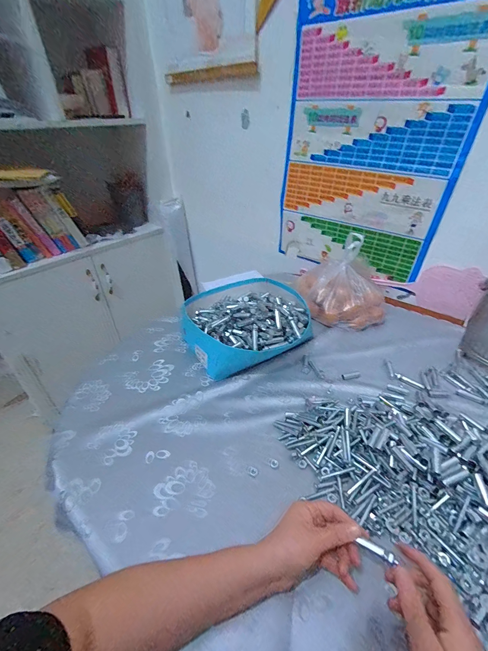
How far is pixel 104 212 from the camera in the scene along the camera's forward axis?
119.0 cm

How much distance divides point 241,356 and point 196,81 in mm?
984

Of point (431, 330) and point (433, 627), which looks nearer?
point (433, 627)

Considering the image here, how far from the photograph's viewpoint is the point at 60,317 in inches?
47.28

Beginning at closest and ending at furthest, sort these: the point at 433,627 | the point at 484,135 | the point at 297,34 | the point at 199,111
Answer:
the point at 433,627 < the point at 484,135 < the point at 297,34 < the point at 199,111

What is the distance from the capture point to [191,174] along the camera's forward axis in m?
1.242

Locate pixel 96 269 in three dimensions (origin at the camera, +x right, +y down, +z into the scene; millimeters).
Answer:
(-603, -228, 1168)

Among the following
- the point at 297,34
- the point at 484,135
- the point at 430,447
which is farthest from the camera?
the point at 297,34

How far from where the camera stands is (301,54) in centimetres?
72.3

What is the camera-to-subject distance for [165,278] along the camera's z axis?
4.633 feet

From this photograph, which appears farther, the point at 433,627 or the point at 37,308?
the point at 37,308

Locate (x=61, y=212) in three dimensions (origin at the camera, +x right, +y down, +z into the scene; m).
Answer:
(-0.669, -0.414, 1.044)

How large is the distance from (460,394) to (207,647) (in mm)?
566

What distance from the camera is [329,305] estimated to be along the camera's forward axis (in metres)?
0.727

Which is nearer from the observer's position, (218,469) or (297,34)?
(218,469)

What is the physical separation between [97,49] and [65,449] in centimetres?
132.7

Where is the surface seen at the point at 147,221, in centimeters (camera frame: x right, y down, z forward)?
(-46.8, -50.1, 138.0)

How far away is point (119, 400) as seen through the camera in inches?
22.46

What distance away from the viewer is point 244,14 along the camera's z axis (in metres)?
0.750

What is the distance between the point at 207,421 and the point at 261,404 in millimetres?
108

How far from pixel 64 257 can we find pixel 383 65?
1.120 m

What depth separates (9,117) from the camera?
82.9cm

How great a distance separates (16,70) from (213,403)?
1.081 metres
